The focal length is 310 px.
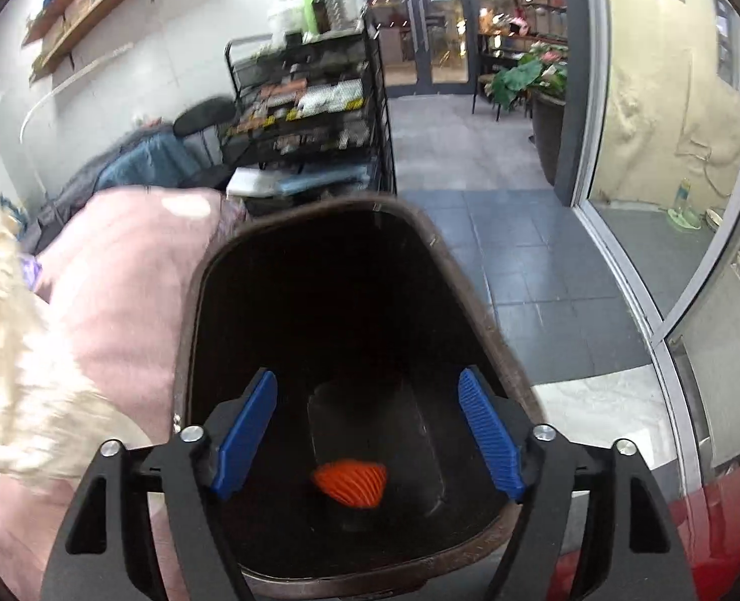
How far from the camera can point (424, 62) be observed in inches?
120.51

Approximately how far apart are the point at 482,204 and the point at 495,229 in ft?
0.739

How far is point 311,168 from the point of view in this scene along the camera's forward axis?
72.9 centimetres

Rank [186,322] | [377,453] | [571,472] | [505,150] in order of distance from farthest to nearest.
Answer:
[505,150]
[377,453]
[186,322]
[571,472]

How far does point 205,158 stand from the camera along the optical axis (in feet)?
3.707

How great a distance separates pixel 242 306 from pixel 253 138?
457mm

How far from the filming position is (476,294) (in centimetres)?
19.6

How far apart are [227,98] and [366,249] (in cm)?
109.2

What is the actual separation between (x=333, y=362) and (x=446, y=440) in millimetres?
205

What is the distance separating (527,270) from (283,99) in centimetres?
99.7

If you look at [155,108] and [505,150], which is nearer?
[155,108]

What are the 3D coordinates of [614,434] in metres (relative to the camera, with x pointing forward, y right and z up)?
(0.606, 0.691, -0.383)

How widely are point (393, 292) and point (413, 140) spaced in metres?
2.377

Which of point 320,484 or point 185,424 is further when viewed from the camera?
point 320,484

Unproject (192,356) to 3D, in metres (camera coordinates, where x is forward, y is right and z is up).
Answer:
(0.191, -0.126, -0.040)

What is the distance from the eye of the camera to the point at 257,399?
94 millimetres

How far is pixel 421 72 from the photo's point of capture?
3.186 meters

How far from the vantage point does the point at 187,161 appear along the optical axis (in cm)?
105.1

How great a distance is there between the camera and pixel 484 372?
181 mm

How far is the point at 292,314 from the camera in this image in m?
0.366

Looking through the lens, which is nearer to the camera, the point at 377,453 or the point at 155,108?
the point at 377,453

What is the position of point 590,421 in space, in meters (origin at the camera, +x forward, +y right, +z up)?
(0.655, 0.618, -0.344)

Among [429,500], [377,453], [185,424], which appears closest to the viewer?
[185,424]
